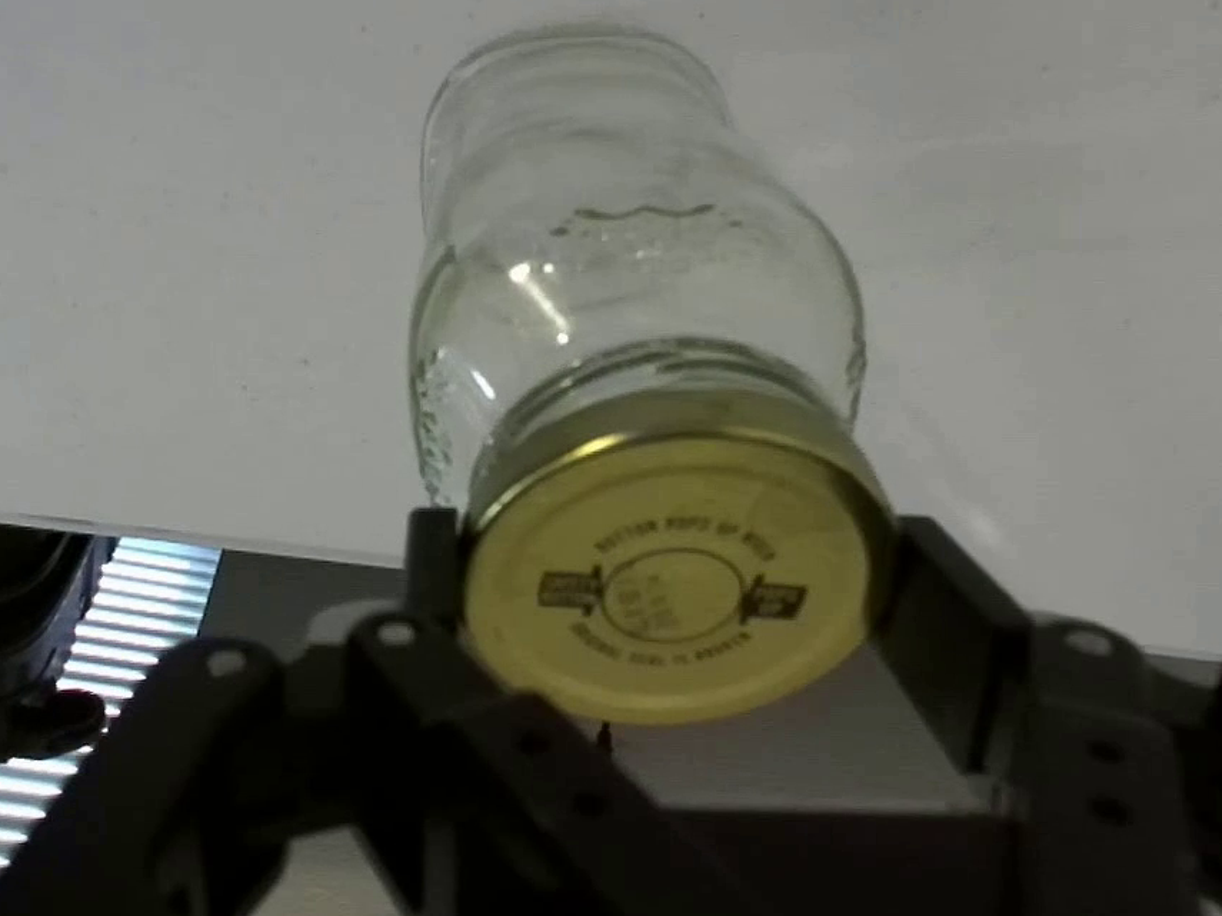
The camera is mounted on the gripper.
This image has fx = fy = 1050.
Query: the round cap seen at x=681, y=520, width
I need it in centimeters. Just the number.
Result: 6.1
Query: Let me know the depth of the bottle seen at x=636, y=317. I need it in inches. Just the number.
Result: 6.5
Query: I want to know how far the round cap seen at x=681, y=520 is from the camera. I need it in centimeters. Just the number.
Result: 15.0
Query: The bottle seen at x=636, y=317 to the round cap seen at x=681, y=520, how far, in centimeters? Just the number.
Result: 3.5
